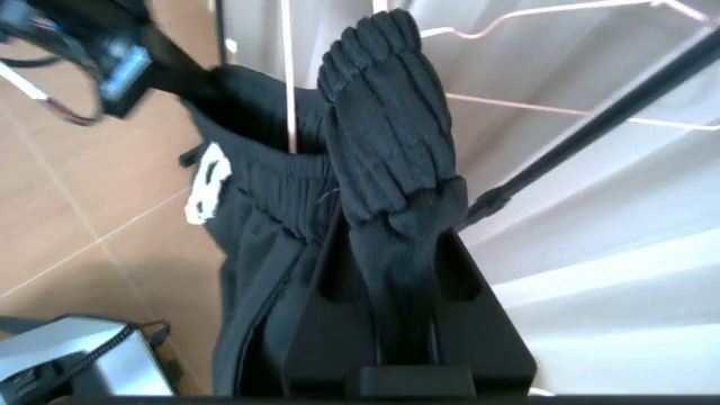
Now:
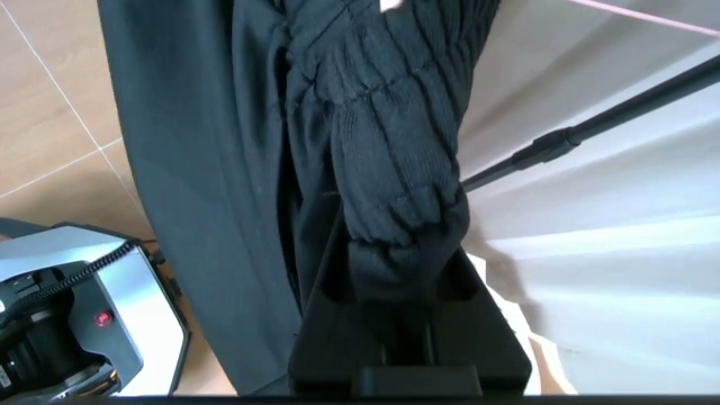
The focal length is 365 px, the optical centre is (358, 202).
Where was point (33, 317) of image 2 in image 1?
out of view
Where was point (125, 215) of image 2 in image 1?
[124, 301]
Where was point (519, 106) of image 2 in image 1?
[476, 165]
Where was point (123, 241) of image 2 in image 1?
[122, 326]
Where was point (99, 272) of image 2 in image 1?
[98, 361]
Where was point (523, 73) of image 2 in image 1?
[474, 138]
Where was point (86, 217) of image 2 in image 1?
[85, 308]
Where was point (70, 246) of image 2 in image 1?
[70, 338]
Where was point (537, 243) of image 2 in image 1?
[519, 288]
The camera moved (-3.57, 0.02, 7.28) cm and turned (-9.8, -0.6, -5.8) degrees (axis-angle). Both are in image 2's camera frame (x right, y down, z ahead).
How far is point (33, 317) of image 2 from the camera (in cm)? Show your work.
Same point in image 1: out of view, so can't triangulate
Depth ≈ 73.6 cm
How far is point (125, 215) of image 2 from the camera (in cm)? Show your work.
Same point in image 1: (124, 301)
Lens distortion: small
Corrected for the turn = (124, 301) rotated by (9.8, 0.6, 5.8) degrees = (130, 213)
Disparity in x = 130 − 125 = 5 px, too small to triangulate
Depth ≈ 103.1 cm
